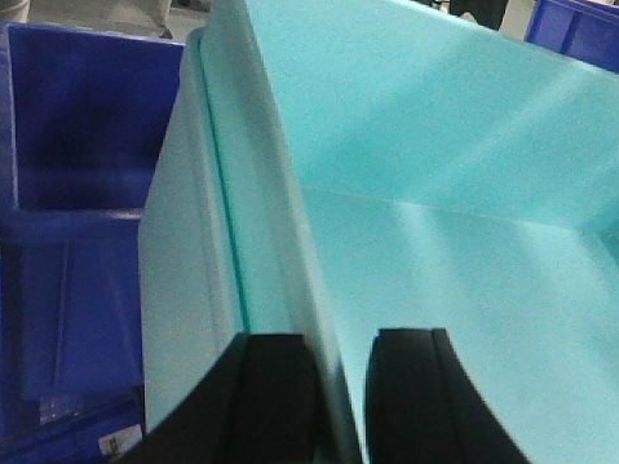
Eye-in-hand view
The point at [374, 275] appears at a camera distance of 284 millimeters.
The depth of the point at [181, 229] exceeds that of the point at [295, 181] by 73 millimeters.
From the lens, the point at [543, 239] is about 351 millimeters away.
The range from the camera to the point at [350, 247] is 284 millimeters.
